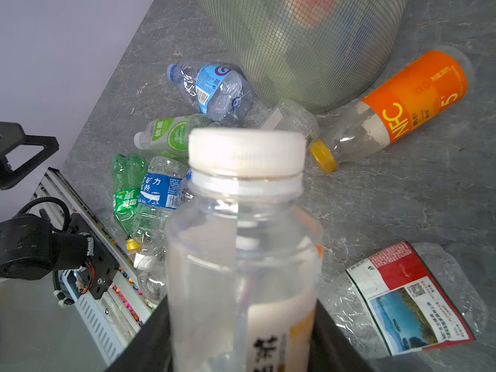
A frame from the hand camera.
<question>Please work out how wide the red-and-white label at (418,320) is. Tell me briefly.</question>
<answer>roughly 64 millimetres</answer>
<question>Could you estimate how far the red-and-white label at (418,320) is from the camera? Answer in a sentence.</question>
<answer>The red-and-white label at (418,320) sits about 181 millimetres away.</answer>
